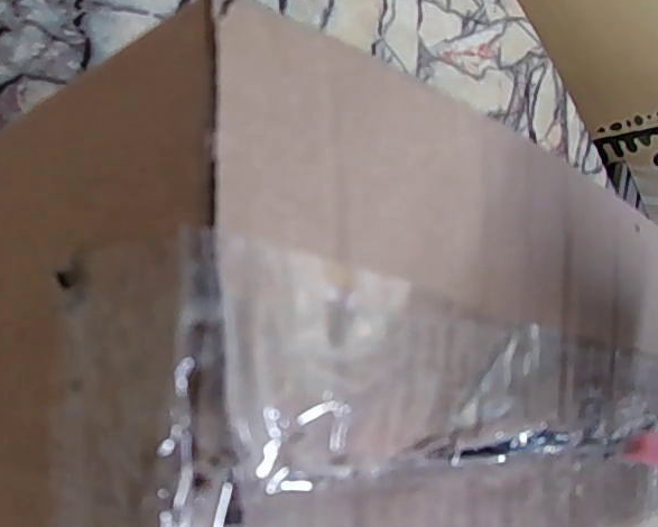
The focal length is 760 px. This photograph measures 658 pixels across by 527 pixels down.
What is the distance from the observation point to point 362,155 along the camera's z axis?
0.114 m

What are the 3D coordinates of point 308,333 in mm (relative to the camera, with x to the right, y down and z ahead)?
(-3, 10, 103)

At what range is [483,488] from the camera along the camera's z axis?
0.432ft

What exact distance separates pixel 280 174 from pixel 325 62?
0.021 meters

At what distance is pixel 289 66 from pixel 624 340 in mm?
125

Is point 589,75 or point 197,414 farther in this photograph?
point 589,75

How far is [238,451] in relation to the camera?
0.308ft

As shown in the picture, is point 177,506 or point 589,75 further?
point 589,75

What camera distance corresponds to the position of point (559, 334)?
0.155 m

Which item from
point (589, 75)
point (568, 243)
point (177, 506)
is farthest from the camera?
point (589, 75)

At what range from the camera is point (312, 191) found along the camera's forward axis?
0.348ft

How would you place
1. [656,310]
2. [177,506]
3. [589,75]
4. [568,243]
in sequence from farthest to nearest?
[589,75]
[656,310]
[568,243]
[177,506]

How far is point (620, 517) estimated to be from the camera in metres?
0.185

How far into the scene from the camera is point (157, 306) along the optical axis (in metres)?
0.096

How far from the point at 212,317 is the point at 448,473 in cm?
5.5

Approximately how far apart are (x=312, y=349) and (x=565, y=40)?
1.980ft

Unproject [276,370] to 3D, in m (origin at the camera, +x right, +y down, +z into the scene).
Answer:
(-0.007, 0.014, 0.099)

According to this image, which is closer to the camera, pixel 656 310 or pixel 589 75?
pixel 656 310

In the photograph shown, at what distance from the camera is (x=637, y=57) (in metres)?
0.606

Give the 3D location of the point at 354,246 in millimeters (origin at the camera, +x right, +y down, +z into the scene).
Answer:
(4, -3, 111)

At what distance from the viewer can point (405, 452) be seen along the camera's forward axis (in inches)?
4.55

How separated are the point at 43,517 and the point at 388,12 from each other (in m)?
0.371

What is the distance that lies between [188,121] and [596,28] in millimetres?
597
